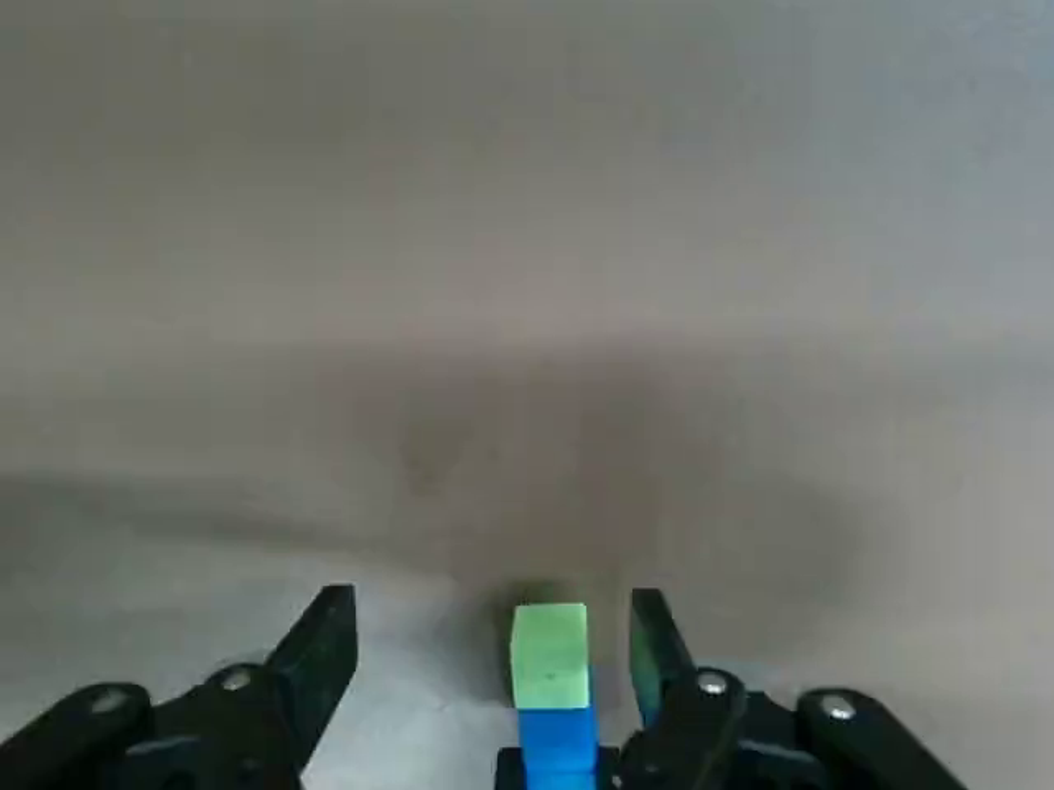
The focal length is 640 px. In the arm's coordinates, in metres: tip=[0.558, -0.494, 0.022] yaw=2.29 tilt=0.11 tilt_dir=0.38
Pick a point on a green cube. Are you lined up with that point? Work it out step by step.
Green cube: at (547, 654)
Going straight down, the gripper lands at: (503, 572)
Gap right in the picture ~ 0.013 m
Gap up in the picture ~ -0.009 m
Picture right, in the arm's axes = (cos(yaw), sin(yaw)) = (cos(2.29), sin(2.29)) = (-0.659, 0.752)
Picture up, in the arm's axes = (-sin(yaw), cos(yaw)) = (-0.752, -0.659)
Move = gap right * picture right + gap up * picture up = 0.013 * (-0.659, 0.752) + (-0.009) * (-0.752, -0.659) = (-0.002, 0.016) m
Goal = tip + move = (0.558, -0.494) + (-0.002, 0.016) = (0.556, -0.478) m
Distance to move = sqrt((-0.002)**2 + 0.016**2) = 0.016 m
Lined up (within 0.02 m)? 0.016 < 0.02, so yes
